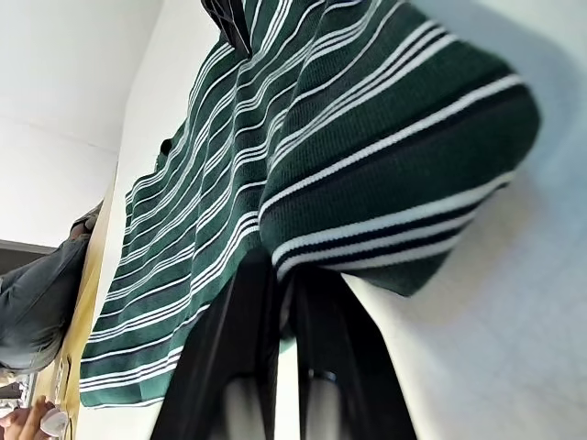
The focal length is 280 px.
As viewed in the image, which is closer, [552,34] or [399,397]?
[399,397]

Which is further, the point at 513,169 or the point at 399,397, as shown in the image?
the point at 513,169

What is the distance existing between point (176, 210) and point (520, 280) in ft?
0.820

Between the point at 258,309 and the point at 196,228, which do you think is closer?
the point at 258,309

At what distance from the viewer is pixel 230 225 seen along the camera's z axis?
15.3cm

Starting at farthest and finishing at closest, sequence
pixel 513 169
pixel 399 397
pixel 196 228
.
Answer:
pixel 196 228, pixel 513 169, pixel 399 397

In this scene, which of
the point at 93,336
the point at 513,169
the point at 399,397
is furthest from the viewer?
the point at 93,336

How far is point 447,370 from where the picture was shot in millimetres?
77

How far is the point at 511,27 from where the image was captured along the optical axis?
0.270ft

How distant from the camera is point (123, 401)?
21.8 centimetres

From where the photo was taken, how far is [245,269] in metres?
0.068

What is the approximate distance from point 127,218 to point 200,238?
0.234 metres

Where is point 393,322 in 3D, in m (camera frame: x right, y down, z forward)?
(0.029, 0.026, 0.081)

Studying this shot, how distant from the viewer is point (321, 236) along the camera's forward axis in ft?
0.244

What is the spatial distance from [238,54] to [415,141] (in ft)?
0.606

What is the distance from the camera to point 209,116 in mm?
228

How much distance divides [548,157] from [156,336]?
0.235 meters

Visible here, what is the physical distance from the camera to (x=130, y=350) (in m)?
0.224

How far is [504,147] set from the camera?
7.2 cm

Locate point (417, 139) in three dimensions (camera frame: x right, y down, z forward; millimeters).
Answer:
(35, -27, 80)

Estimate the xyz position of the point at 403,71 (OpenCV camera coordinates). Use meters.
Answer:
(0.036, -0.054, 0.091)

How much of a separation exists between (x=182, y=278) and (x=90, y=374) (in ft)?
0.485

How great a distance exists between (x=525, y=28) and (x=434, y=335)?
0.093m
